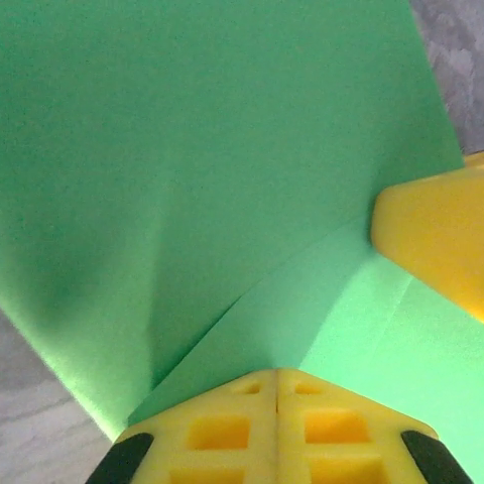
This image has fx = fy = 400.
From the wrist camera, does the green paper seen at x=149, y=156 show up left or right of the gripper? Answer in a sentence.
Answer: To reach the green paper seen at x=149, y=156, the hand has to go left.
